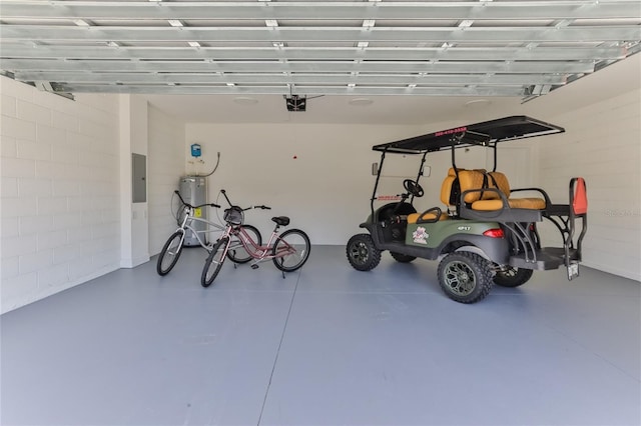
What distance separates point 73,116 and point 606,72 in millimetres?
6279

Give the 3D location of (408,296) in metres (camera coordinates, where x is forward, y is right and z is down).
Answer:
(3.36, 1.01, 0.96)

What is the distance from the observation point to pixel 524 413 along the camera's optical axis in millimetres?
1546

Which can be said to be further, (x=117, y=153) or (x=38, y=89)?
(x=117, y=153)

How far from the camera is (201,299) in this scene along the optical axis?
3.13 m

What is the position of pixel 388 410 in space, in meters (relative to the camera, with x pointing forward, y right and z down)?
(1.55, 0.36, 1.05)

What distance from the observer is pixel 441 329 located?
2529 millimetres

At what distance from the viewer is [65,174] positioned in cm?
335

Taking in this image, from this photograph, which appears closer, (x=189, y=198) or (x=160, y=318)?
(x=160, y=318)

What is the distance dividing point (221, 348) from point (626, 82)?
18.4 feet

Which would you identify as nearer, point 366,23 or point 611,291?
point 366,23

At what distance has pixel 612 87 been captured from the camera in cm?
396

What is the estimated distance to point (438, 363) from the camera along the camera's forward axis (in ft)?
6.57

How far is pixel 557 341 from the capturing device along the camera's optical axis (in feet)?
7.64

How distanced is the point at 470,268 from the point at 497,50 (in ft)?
6.70

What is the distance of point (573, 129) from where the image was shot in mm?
5098

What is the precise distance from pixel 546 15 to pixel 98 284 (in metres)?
4.90

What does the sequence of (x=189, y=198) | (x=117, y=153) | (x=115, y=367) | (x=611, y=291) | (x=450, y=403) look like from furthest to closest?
(x=189, y=198), (x=117, y=153), (x=611, y=291), (x=115, y=367), (x=450, y=403)

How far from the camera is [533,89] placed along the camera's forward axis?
279cm

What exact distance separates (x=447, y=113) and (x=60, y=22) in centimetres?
532

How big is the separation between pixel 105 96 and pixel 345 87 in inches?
131

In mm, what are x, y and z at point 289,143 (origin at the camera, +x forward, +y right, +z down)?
(6402, -668, -1523)

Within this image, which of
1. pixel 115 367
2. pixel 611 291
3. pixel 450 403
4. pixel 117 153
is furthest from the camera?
pixel 117 153
